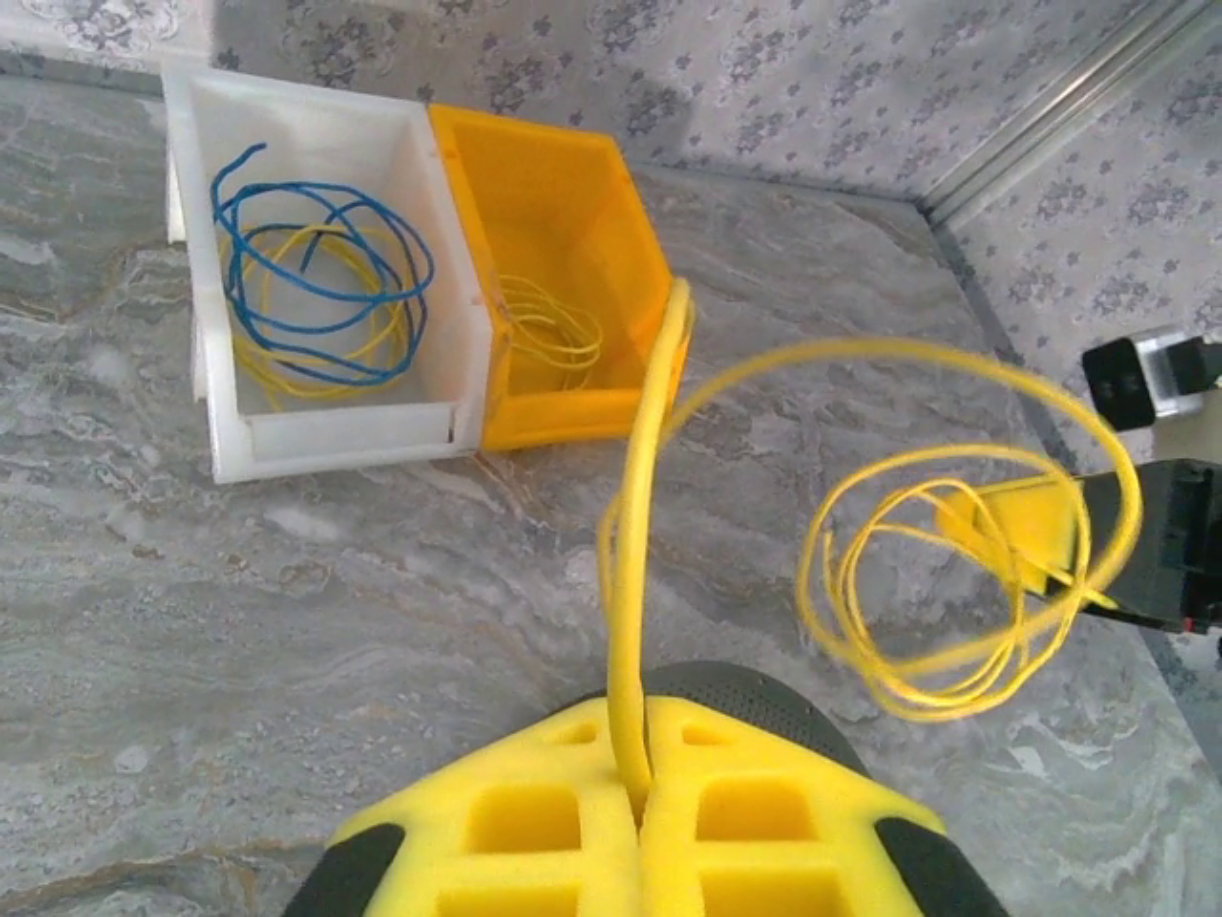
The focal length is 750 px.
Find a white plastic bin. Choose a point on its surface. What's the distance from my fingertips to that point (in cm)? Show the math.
Where the fingertips would meet: pixel (630, 741), depth ≈ 9.3 cm
White plastic bin: pixel (371, 144), depth ≈ 38.9 cm
Forward = object depth - fingertip depth = 38.9 - 9.3 = 29.6 cm
Right of the fingertips ≈ -13.1 cm
Down from the fingertips ≈ -20.0 cm
Total distance = sqrt(forward^2 + right^2 + down^2) = sqrt(29.6^2 + (-13.1)^2 + (-20.0)^2) = 38.0 cm
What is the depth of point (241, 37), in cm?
41.3
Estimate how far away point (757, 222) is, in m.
0.639
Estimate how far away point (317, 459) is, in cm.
33.3
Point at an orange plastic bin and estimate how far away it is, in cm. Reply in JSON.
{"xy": [554, 218], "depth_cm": 49.1}
